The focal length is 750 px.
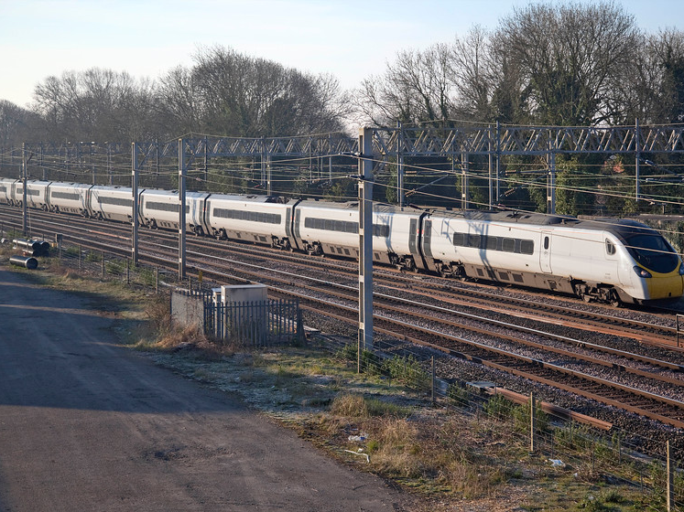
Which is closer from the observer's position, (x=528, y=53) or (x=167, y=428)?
(x=167, y=428)

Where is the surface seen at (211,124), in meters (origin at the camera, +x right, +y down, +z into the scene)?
(-11.45, -11.57, 66.06)

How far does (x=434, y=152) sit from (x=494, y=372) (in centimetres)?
1530

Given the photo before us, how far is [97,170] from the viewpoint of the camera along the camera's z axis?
7961cm

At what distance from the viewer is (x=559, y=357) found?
1759 centimetres

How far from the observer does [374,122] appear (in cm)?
5867

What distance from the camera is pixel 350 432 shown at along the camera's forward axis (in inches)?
474

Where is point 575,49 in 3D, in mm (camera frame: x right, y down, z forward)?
(14918, -13194, 48083)

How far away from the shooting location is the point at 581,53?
48.3 metres

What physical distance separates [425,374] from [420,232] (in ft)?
50.6

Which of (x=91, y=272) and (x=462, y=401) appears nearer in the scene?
(x=462, y=401)

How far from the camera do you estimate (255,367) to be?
54.7 feet

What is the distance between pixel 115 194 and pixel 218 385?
42472 millimetres

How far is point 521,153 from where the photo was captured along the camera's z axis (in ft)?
109

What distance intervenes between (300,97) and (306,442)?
5997 cm

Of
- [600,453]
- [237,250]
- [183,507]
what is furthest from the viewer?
[237,250]

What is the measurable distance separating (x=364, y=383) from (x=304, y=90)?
58.4 meters

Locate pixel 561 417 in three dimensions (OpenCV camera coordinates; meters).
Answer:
(3.71, 2.73, 12.69)

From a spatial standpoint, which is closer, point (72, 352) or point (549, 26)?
point (72, 352)

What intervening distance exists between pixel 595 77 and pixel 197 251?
2759cm

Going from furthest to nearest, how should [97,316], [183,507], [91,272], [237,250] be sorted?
1. [237,250]
2. [91,272]
3. [97,316]
4. [183,507]

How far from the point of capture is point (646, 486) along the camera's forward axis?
9795mm

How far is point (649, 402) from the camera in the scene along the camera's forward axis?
14.2m
